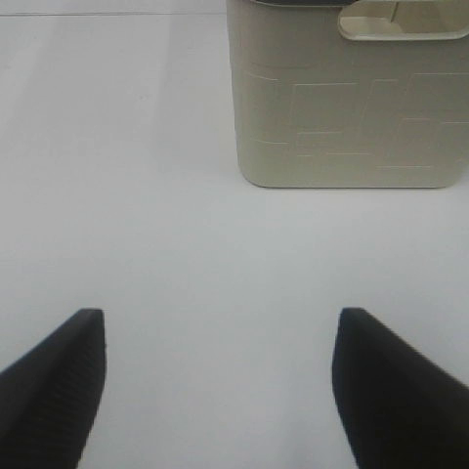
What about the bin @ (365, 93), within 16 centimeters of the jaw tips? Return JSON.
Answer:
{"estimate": false}
